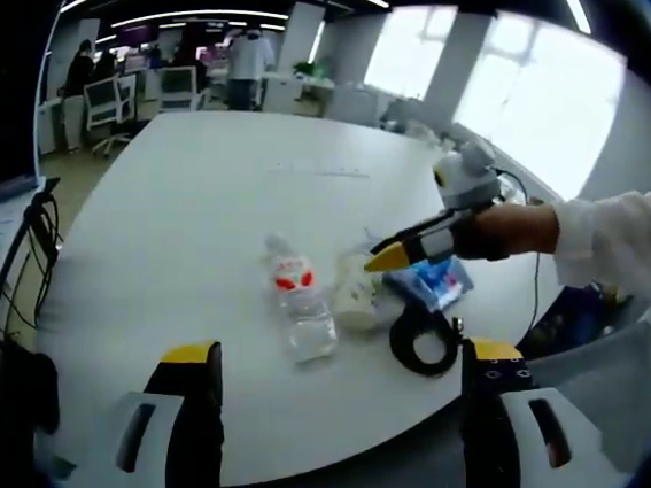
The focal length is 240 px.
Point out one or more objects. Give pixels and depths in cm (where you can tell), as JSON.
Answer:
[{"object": "white table", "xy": [195, 222], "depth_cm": 37.3}, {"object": "blue-and-white packet", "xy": [439, 284], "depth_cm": 36.4}, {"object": "clear water bottle", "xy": [299, 302]}, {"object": "black cable coil", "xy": [423, 345]}, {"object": "long white strip", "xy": [316, 171], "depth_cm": 61.8}, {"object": "paper cup", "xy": [357, 294], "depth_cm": 27.4}]

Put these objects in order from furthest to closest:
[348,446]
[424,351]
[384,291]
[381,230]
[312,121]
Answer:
[312,121]
[381,230]
[384,291]
[424,351]
[348,446]

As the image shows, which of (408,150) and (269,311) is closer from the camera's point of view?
(269,311)

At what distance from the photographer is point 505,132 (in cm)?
182.5

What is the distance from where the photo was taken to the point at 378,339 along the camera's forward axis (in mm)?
297

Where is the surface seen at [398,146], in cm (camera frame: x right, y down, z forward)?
(34.8, -46.4, 105.7)

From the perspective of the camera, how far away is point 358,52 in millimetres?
3974

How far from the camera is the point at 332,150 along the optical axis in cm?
76.8

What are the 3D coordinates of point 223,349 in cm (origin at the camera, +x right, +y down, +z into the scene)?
(-11.5, 11.9, 23.8)

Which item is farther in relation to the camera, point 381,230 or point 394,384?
point 381,230

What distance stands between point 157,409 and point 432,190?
0.843m

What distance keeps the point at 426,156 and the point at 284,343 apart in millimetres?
1119

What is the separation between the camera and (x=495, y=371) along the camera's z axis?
69mm

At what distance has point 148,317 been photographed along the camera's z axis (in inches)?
9.14

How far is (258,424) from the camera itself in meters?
0.187

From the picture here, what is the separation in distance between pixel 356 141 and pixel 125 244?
34.24 inches

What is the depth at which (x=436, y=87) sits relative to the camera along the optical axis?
2.546 metres

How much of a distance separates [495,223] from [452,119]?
9.927 feet
